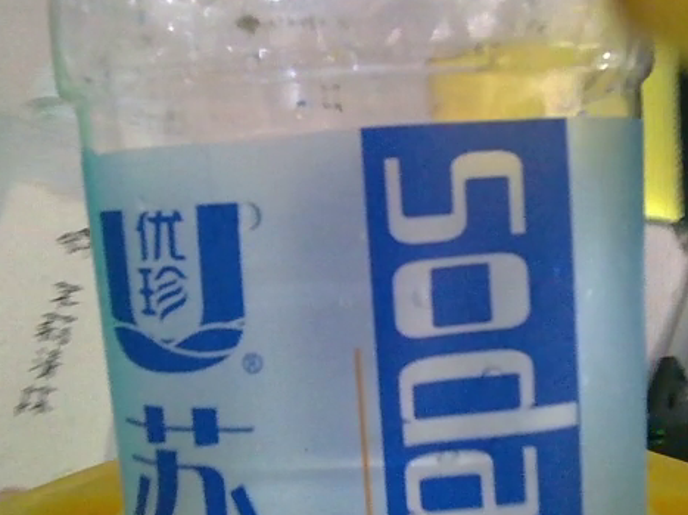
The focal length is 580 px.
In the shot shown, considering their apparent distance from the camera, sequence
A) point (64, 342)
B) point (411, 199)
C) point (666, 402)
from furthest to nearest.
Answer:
point (666, 402), point (64, 342), point (411, 199)

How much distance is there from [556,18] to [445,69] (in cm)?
1.3

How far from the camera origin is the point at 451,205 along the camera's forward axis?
0.054 m

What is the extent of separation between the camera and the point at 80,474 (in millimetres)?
80

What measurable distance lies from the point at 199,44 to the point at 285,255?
0.079 feet

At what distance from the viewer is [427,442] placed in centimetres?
5.4

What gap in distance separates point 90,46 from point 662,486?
3.30 inches

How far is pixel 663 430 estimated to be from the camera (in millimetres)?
372

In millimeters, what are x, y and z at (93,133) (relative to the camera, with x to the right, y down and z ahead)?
(-26, -13, 61)

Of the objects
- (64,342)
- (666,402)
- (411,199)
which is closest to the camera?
(411,199)

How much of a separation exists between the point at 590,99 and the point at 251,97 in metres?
0.033

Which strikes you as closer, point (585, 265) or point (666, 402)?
point (585, 265)

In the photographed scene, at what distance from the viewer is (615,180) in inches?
2.18

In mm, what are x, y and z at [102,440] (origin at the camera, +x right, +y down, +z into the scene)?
(-54, 41, 133)

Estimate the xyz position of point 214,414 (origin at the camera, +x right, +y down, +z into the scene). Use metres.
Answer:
(-0.012, 0.015, 0.056)

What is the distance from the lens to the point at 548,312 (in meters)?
0.054

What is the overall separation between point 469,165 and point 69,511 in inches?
2.55

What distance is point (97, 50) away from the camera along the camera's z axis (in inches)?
2.48

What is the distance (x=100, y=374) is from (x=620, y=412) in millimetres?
117

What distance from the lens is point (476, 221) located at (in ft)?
0.175

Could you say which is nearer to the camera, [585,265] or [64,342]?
[585,265]

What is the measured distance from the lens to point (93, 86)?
6.2 cm
